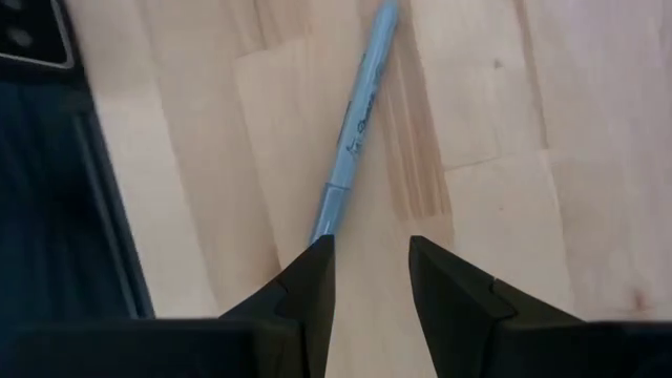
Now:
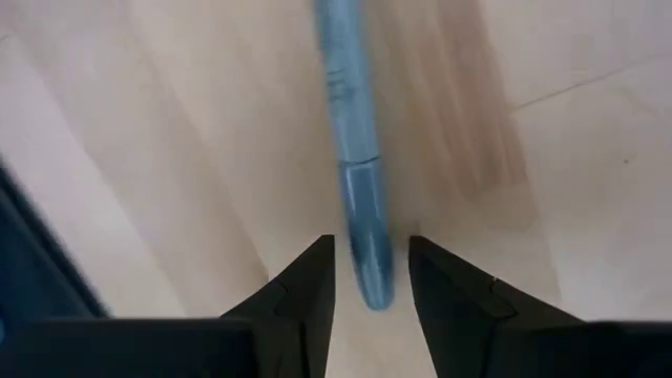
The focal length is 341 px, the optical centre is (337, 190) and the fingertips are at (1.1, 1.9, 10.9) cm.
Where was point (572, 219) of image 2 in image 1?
[474, 241]
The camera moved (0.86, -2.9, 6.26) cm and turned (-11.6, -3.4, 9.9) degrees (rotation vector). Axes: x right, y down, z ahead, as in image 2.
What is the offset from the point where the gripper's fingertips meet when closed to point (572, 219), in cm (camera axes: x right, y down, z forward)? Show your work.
Same point in image 1: (474, 241)
Lens distortion: small
Without the rotation = (474, 241) rotated by (11.6, 3.4, -9.9) degrees = (499, 146)
Disparity in x = 499 − 572 = -73 px
Pixels from centre = 499 − 337 = 162 px
Depth = (focal length × move right − pixels from centre × move ahead) ÷ disparity = (341 × 0.86 − 162 × 6.26) ÷ (-73) = (293.26 − 1014.12) ÷ (-73) = -720.86 ÷ (-73) = 9.9 cm
Right of the camera = (x − centre x) × depth ÷ focal length = (572 − 337) × 9.9 ÷ 341 = 6.8 cm
Down from the camera = (y − centre y) × depth ÷ focal length = (219 − 190) × 9.9 ÷ 341 = 0.8 cm
Offset = (right, down, depth) − fingertips = (6.8, 0.8, 9.9) − (1.1, 1.9, 10.9) = (5.7, -1.1, -1.0) cm
Between the fingers? no
